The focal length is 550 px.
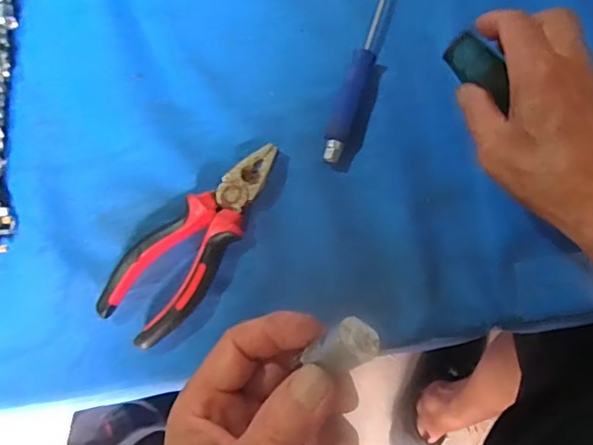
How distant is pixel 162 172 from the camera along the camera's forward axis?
412 millimetres

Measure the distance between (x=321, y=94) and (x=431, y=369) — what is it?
61.1cm

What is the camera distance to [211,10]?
1.461ft

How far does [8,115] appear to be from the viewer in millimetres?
430

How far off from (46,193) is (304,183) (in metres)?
0.182

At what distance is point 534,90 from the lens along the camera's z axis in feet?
0.961

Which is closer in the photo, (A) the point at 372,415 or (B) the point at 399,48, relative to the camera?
(B) the point at 399,48

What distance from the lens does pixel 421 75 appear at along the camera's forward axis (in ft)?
1.373

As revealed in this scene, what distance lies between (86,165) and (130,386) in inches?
6.28

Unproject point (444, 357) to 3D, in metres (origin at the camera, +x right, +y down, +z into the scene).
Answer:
(0.244, 0.220, 0.874)

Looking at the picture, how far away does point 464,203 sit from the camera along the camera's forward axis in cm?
38.8

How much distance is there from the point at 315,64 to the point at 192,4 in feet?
0.365

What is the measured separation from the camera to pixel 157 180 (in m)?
0.411

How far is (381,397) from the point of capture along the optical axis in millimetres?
939

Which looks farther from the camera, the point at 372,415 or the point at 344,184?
the point at 372,415

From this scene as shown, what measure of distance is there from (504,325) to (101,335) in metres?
0.272

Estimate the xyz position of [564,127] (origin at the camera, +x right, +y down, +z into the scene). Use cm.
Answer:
(14.4, -5.1, 28.1)

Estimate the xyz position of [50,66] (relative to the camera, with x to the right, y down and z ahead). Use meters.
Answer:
(-0.181, -0.117, 0.439)

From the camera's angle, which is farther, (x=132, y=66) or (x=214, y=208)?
(x=132, y=66)

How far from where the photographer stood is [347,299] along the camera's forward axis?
370mm

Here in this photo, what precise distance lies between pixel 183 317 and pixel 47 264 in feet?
0.336

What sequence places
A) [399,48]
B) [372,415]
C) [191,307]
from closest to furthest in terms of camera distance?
[191,307] → [399,48] → [372,415]

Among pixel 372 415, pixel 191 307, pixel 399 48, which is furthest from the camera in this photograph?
pixel 372 415
